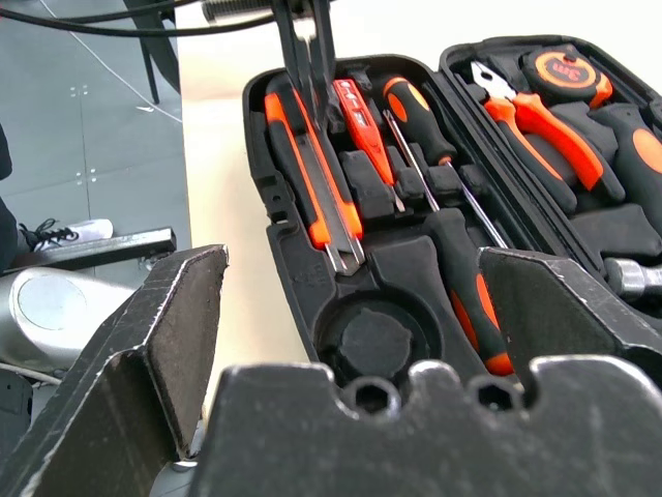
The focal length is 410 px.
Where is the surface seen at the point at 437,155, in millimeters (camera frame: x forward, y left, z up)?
(256, -69, 57)

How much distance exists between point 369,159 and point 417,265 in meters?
0.08

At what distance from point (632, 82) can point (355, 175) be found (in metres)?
0.23

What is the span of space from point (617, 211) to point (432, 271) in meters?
0.12

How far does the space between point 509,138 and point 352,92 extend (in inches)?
4.33

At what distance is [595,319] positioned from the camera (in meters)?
0.06

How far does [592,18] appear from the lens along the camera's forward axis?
410 millimetres

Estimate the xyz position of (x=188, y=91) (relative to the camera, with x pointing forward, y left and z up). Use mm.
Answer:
(325, 110, 124)

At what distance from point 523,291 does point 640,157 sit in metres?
0.24

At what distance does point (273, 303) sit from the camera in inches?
8.71

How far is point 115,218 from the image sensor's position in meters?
1.13

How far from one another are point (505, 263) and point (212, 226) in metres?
0.20

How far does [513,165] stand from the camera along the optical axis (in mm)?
243

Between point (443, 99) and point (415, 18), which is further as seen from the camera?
point (415, 18)

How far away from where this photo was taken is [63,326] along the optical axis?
0.34 m

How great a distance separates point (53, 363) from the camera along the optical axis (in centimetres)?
34.2

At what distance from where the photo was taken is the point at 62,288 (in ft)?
1.18

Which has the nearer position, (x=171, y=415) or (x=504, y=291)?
(x=171, y=415)

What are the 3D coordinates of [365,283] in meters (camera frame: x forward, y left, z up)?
(0.209, -0.020, -0.018)

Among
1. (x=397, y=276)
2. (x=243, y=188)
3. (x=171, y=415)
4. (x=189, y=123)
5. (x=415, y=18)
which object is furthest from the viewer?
(x=415, y=18)

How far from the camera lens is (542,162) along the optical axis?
0.24 metres

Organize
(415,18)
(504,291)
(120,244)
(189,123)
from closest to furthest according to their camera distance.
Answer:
(504,291), (189,123), (415,18), (120,244)

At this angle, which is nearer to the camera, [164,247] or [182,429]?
[182,429]
